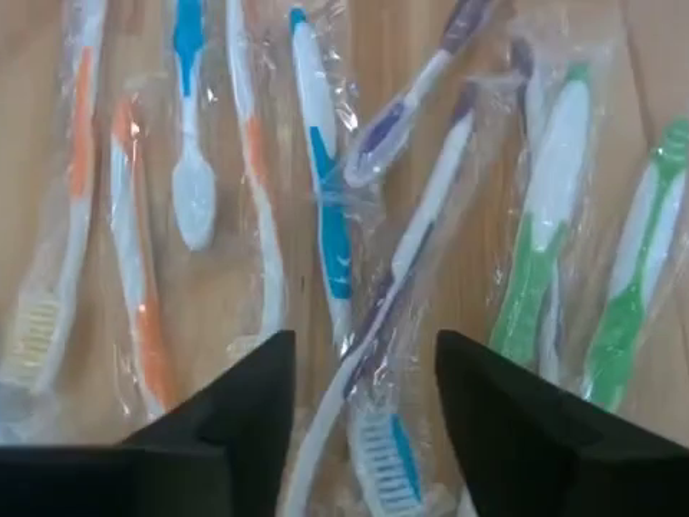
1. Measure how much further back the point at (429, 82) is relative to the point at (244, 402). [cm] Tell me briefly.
By about 11.5 cm.
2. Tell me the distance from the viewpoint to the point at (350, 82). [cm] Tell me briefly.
Estimated at 18.3 cm.
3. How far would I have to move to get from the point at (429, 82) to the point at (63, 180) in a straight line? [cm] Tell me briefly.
14.3 cm or so.
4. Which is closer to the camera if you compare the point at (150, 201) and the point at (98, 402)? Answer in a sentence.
That's the point at (98, 402).
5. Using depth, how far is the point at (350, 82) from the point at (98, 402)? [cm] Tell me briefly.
Somewhere around 14.5 cm.
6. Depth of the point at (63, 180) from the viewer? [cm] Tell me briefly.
About 16.7 cm.
